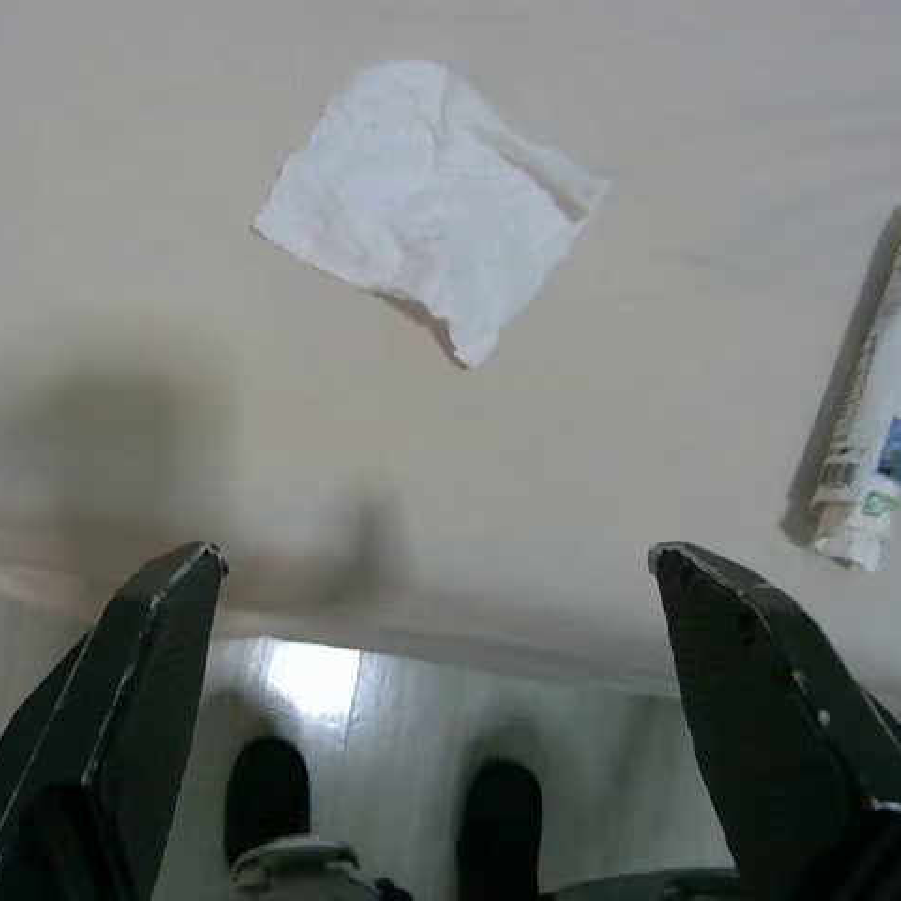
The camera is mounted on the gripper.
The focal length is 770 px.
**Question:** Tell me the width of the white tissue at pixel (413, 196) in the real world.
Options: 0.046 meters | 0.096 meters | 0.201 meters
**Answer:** 0.096 meters

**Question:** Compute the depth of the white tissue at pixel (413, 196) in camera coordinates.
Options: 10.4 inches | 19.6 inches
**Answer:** 10.4 inches

